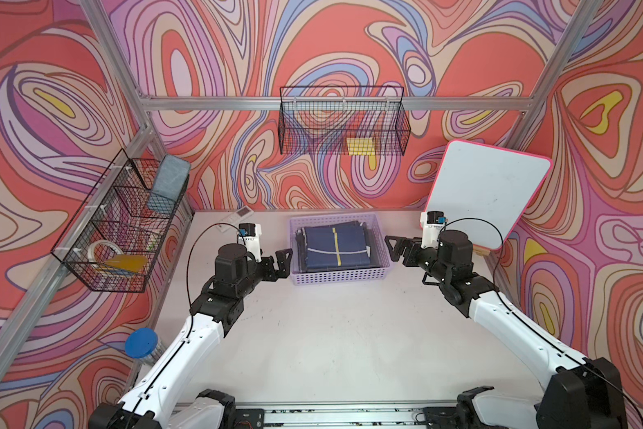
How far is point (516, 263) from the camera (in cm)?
102.2
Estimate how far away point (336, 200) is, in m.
1.24
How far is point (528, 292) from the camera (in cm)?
96.3
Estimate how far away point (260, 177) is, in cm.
114.9
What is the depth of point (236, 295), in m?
0.60
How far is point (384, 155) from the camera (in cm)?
108.9
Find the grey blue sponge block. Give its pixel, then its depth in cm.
(172, 173), 82.2 cm
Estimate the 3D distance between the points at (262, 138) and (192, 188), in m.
0.37
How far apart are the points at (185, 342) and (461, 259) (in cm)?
54.3
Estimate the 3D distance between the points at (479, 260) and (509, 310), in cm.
59.4
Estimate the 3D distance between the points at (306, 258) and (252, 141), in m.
0.45
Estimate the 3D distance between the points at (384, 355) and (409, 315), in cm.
15.2
